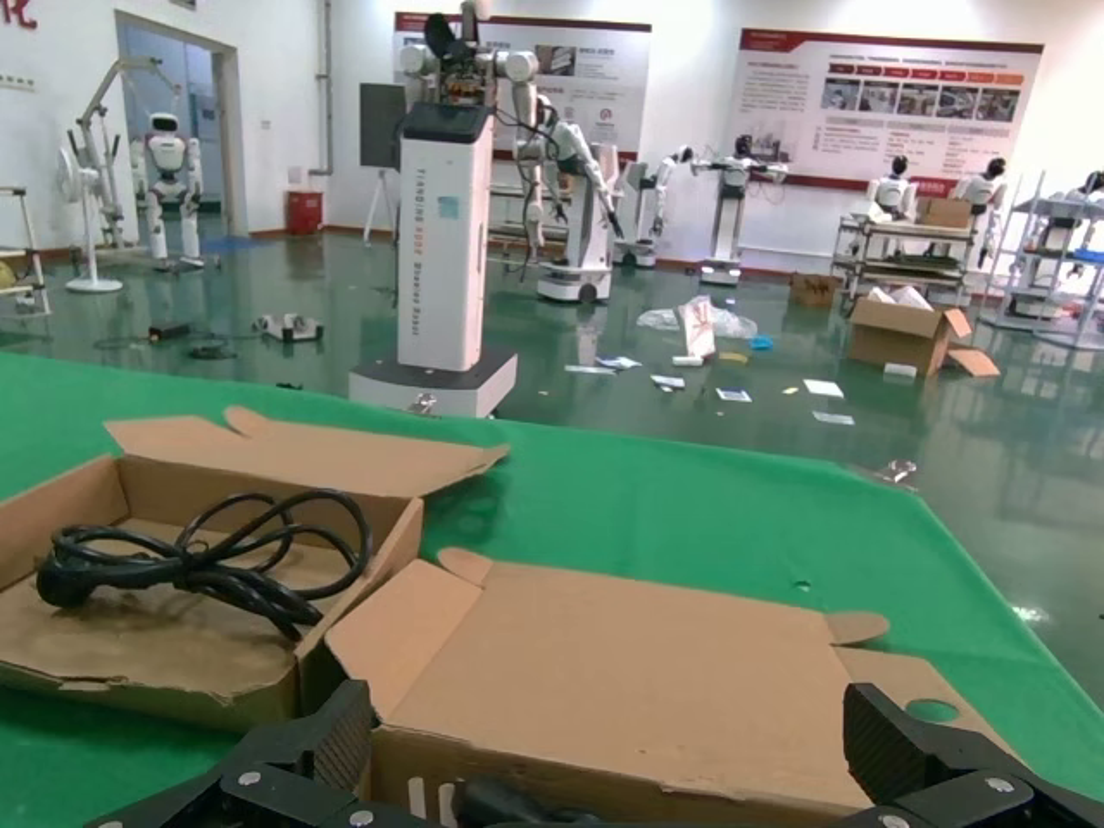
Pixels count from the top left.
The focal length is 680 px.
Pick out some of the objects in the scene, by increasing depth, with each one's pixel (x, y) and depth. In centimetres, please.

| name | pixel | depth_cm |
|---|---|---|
| open cardboard box | [614, 699] | 33.6 |
| open cardboard box | [168, 652] | 39.0 |
| coiled black cable | [71, 571] | 39.2 |
| white humanoid robot | [440, 364] | 265.8 |
| metal cart | [28, 290] | 391.1 |
| open cardboard box | [882, 333] | 462.6 |
| white standing fan | [76, 185] | 473.2 |
| white humanoid robot | [176, 163] | 517.7 |
| white humanoid robot | [583, 273] | 542.8 |
| white humanoid robot | [985, 192] | 594.7 |
| metal cart | [854, 259] | 626.8 |
| wall poster | [835, 109] | 649.9 |
| wall poster | [594, 73] | 685.4 |
| red box | [304, 214] | 693.2 |
| white humanoid robot | [721, 266] | 693.8 |
| white humanoid robot | [644, 202] | 701.8 |

